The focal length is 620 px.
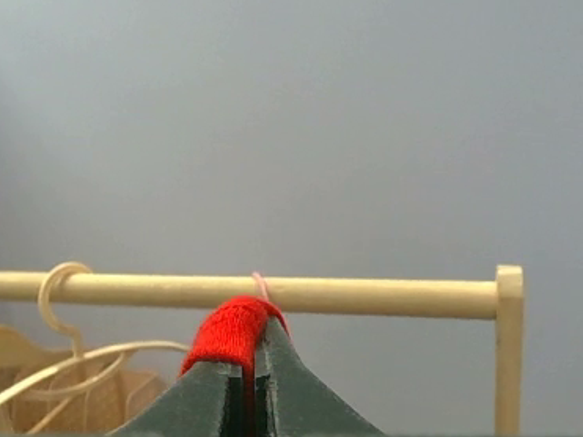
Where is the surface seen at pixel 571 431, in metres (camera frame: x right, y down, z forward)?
(0.352, 0.269, 0.778)

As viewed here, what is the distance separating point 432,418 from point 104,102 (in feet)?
2.143

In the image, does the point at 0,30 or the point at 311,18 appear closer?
the point at 311,18

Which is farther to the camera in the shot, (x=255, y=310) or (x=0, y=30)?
(x=0, y=30)

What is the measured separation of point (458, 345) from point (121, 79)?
0.594m

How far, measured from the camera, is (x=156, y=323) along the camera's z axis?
3.239 feet

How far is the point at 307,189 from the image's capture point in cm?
82.9

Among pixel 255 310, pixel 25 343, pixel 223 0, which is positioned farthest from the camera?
pixel 223 0

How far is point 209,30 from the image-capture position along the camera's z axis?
2.707 feet

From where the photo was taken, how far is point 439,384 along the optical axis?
83.0cm

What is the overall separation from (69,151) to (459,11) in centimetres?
60.1

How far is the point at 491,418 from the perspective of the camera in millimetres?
813

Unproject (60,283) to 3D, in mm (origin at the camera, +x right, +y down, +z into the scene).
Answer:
(-210, 59, 545)

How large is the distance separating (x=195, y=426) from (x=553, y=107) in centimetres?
70.7

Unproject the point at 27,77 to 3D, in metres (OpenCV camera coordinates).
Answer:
(-0.413, -0.219, 0.953)

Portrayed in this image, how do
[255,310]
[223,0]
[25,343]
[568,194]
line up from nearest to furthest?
[255,310], [25,343], [568,194], [223,0]

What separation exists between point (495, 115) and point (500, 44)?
0.077 m

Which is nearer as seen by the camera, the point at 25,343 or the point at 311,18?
the point at 25,343

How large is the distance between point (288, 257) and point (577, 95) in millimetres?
403

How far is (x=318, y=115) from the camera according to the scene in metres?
0.800

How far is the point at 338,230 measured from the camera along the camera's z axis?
0.827 meters

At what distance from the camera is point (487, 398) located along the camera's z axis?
808 mm

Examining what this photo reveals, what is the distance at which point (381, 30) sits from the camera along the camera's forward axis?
749 mm
